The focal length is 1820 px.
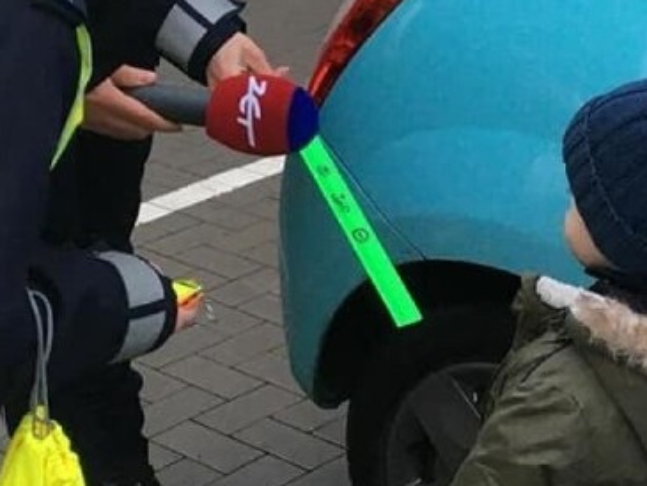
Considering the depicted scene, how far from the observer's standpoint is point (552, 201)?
269cm

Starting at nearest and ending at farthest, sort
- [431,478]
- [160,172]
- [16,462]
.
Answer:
1. [16,462]
2. [431,478]
3. [160,172]

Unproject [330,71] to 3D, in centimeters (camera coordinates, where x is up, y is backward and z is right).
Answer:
(28, -302, 1)

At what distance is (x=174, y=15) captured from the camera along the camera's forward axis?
2766 mm

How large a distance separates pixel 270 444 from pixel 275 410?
0.16 m

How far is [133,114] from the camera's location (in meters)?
2.55

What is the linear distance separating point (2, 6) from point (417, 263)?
1.39 metres

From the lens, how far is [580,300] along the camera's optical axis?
6.75 feet

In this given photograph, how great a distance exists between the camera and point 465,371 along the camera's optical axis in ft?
9.65

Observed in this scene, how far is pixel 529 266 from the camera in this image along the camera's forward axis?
2736mm

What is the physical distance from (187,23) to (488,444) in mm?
949

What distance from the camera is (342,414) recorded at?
13.4ft

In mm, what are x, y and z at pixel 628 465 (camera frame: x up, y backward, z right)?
(-247, -2046, 338)

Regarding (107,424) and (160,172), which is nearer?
(107,424)

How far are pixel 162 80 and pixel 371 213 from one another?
41cm

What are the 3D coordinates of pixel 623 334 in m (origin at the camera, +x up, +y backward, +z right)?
(-0.10, -2.00, 0.32)

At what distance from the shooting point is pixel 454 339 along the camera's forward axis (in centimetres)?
293

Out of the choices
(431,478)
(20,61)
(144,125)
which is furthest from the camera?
(431,478)

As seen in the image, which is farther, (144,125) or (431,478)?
(431,478)

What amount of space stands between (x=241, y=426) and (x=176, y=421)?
15 cm

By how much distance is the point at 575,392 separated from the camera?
80.5 inches

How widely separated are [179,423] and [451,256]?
136 centimetres

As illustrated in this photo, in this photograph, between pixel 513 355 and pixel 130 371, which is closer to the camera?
pixel 513 355
